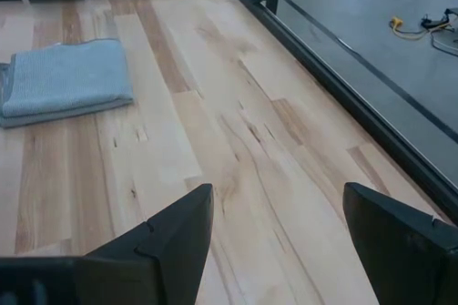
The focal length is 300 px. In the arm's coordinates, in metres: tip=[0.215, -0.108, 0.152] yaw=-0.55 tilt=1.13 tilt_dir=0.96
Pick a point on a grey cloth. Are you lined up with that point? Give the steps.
Grey cloth: pixel (64, 81)
Spot straight below the gripper: below the picture
Error right in the picture ≈ -0.236 m
Error up in the picture ≈ 0.263 m
Picture right, in the arm's axes = (cos(yaw), sin(yaw)) = (cos(-0.55), sin(-0.55)) = (0.853, -0.523)
Picture up, in the arm's axes = (-sin(yaw), cos(yaw)) = (0.523, 0.853)
Move = error right * picture right + error up * picture up = -0.236 * (0.853, -0.523) + 0.263 * (0.523, 0.853) = (-0.064, 0.348) m
New position = tip + move = (0.215, -0.108) + (-0.064, 0.348) = (0.151, 0.240) m
Length of the move = sqrt((-0.064)^2 + 0.348^2) = 0.354 m
Lined up (within 0.02 m)? 0.354 >= 0.02, so no
